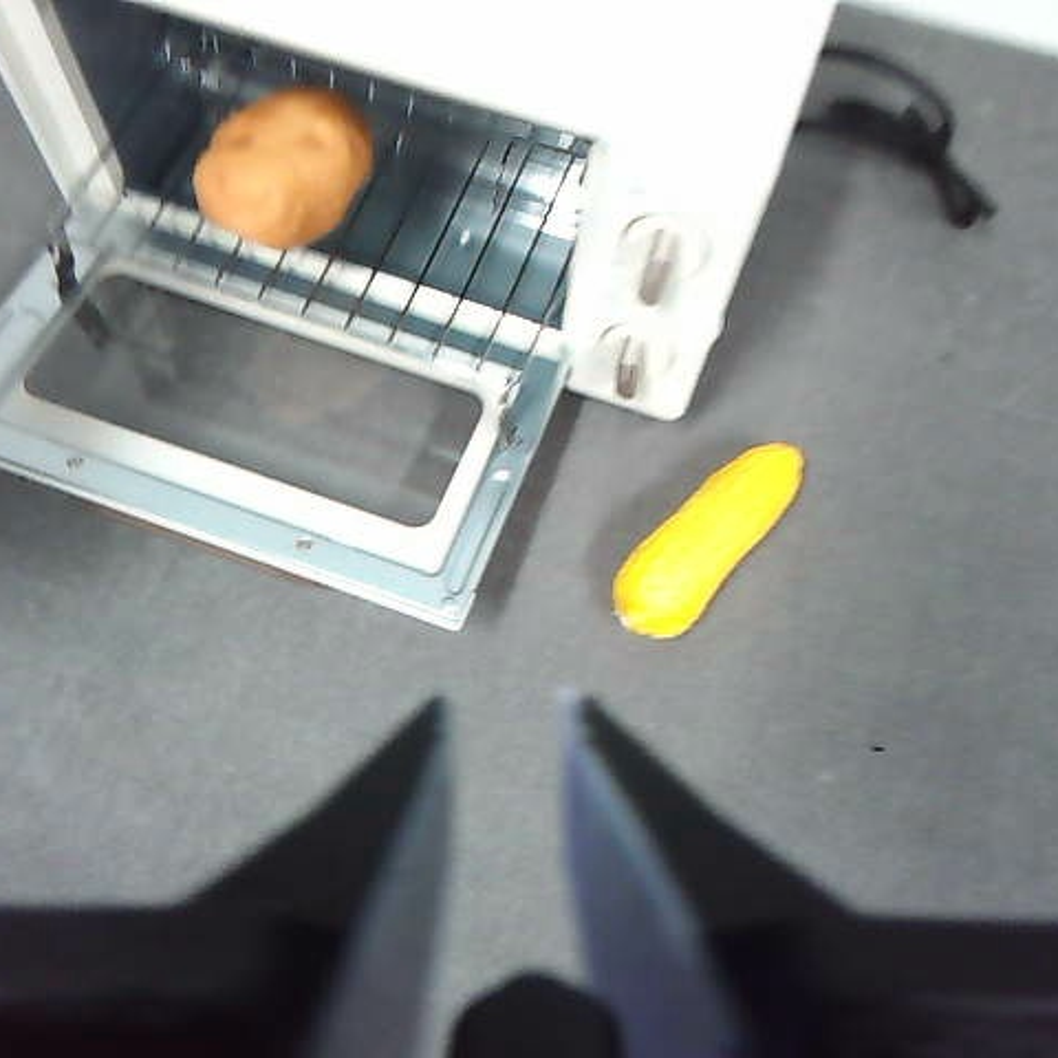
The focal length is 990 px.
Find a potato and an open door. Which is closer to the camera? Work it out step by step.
Potato: pixel (285, 166), depth ≈ 45.6 cm
Open door: pixel (230, 419), depth ≈ 55.1 cm
Compare the depths: 45.6 < 55.1
Closer to the camera: potato
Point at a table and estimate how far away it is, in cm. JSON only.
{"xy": [1034, 552], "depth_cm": 54.2}
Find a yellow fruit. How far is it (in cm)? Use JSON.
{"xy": [708, 538], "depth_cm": 49.1}
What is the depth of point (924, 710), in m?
0.50
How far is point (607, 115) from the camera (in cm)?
37.8
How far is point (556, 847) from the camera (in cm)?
46.6
